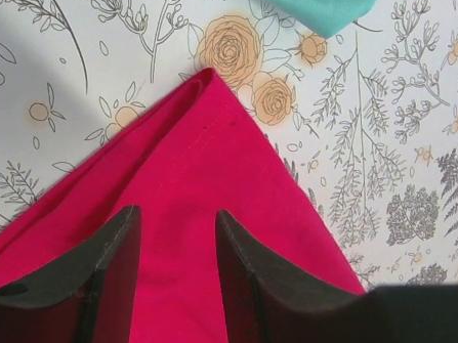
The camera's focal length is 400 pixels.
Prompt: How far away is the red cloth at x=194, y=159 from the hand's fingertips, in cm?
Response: 7.1

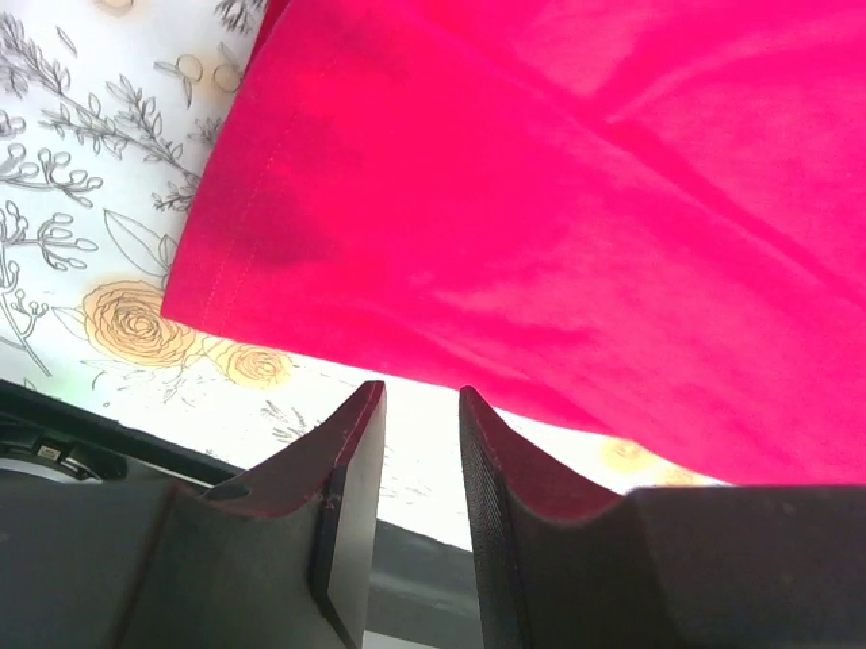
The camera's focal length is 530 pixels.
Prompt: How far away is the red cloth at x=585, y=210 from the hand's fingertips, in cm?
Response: 7.8

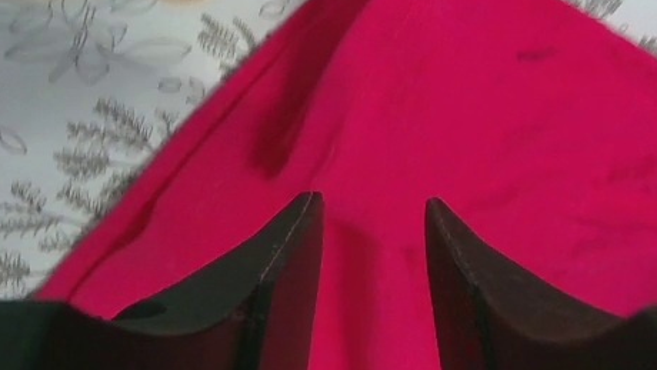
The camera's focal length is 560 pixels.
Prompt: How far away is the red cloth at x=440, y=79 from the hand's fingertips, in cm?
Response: 9.7

